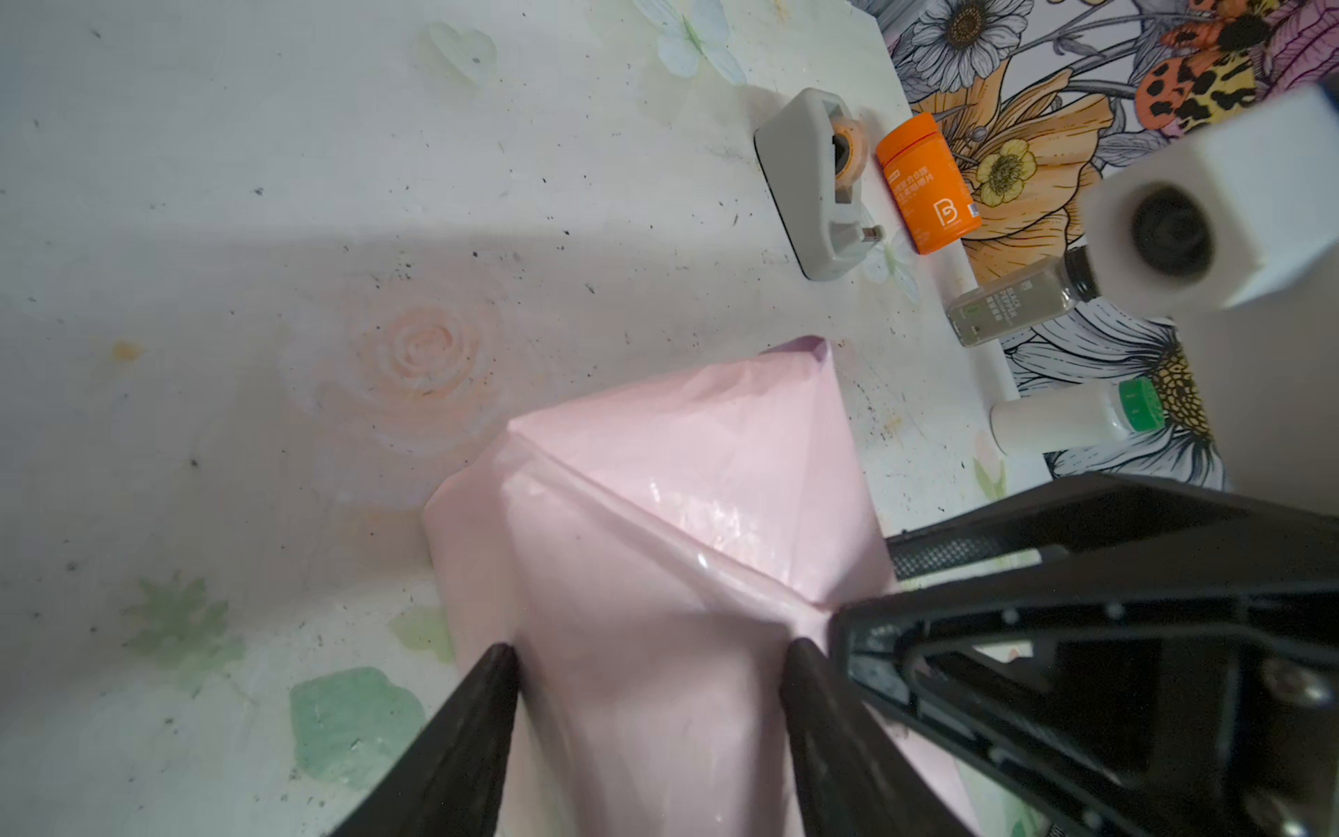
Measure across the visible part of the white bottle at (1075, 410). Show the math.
Real size ≈ 4.9 cm
Opposite edges: (1071, 386), (1082, 446)
Apparent size = √((1082 - 1071)² + (446 - 386)²) = 61 px
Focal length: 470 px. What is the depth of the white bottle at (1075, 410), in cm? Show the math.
Depth = focal length · real size / apparent size = 470 · 4.9 / 61 = 37.8 cm
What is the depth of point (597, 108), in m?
0.28
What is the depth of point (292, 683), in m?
0.15
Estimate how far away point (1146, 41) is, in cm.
44.2
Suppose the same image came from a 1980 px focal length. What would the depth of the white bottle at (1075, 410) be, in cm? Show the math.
Depth = focal length · real size / apparent size = 1980 · 4.9 / 61 = 159.0 cm
